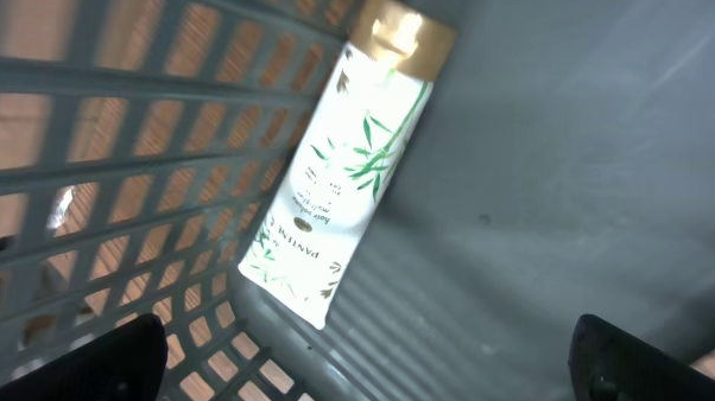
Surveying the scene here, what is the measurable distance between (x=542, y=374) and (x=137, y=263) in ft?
0.791

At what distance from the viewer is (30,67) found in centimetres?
10.3

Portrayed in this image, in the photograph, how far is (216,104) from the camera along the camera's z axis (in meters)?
0.166

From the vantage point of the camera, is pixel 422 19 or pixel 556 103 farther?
pixel 556 103

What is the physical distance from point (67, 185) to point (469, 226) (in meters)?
0.194

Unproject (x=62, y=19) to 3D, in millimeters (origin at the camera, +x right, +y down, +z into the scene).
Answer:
(-78, -48, 101)

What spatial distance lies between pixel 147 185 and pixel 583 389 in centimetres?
17.1

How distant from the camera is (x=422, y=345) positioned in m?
0.260

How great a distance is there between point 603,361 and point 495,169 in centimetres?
14.8

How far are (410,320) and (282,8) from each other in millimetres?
200

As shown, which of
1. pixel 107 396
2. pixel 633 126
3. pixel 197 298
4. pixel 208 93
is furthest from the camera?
pixel 197 298

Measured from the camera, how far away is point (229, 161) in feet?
0.657

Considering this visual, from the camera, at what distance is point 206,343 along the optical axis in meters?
0.267

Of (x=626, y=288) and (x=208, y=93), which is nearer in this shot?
(x=208, y=93)

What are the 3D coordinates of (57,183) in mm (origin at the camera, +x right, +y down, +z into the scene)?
(-102, -6, 131)

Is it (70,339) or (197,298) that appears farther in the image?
(197,298)

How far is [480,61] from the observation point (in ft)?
0.672

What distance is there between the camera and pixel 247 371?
0.273 m

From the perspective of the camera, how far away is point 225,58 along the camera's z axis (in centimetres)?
15.1

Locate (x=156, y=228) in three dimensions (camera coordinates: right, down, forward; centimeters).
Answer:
(-10.2, 1.4, 19.5)

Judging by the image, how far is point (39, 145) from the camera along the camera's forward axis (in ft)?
0.391

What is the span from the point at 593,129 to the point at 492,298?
111mm

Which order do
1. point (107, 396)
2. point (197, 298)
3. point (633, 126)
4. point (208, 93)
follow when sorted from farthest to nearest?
point (197, 298) → point (633, 126) → point (208, 93) → point (107, 396)
